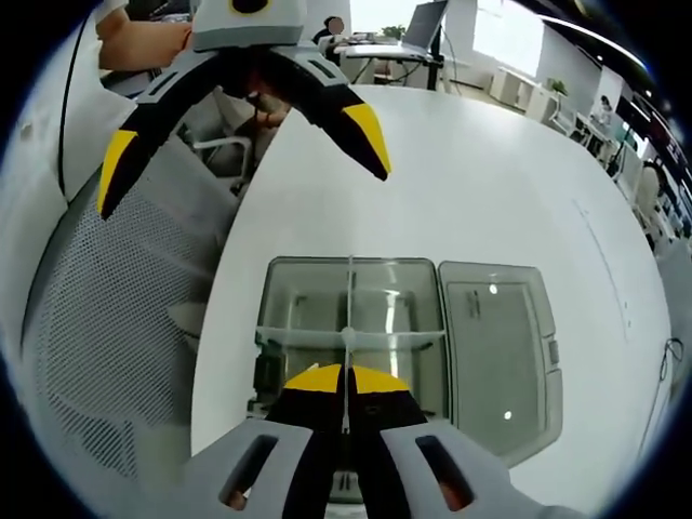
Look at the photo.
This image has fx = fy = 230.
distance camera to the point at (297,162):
291 millimeters
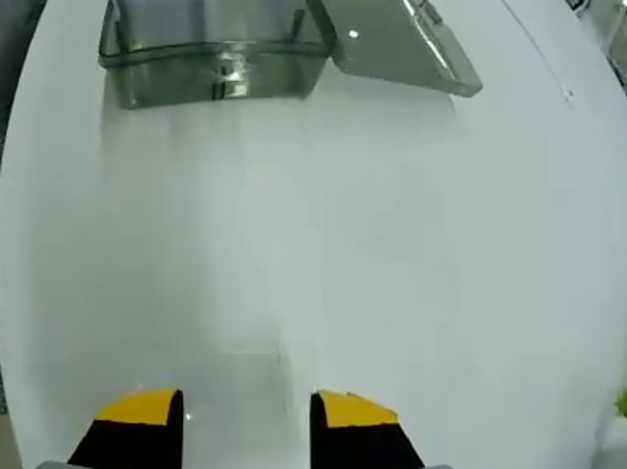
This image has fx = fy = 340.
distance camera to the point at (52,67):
147 millimeters
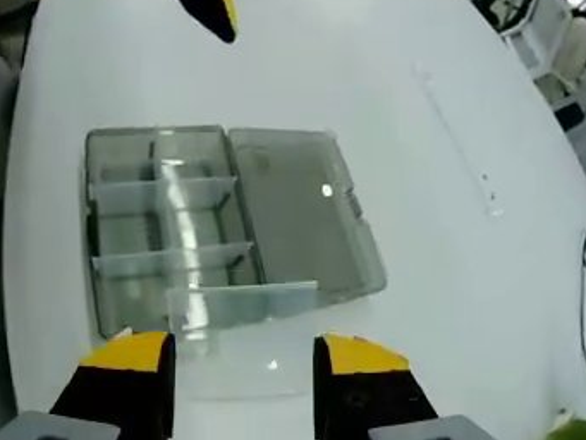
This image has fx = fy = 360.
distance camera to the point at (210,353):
259 millimeters
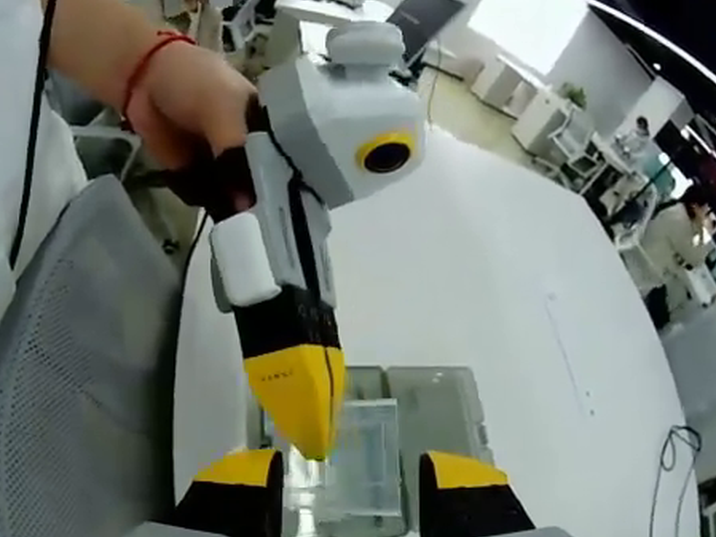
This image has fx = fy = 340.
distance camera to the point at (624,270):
841 millimeters
